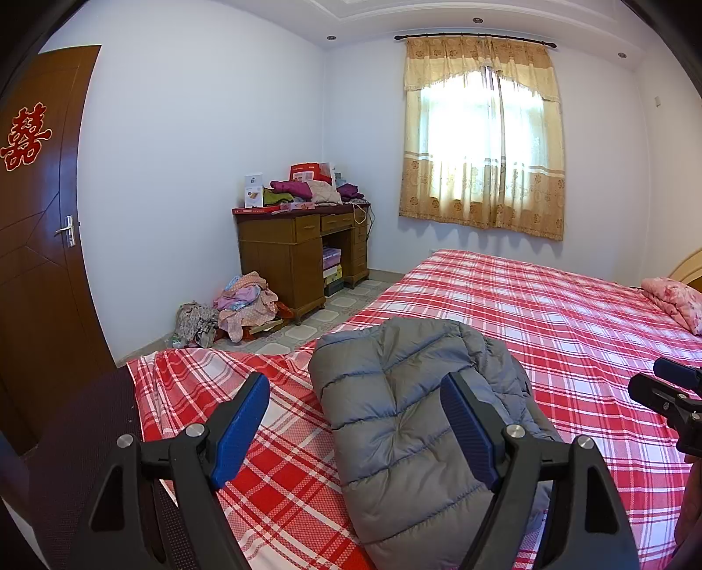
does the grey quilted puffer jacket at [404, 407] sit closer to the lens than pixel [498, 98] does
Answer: yes
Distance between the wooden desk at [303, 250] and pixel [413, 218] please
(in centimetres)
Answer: 122 centimeters
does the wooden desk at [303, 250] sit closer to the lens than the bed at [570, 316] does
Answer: no
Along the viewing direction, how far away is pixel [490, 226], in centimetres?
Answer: 204 centimeters
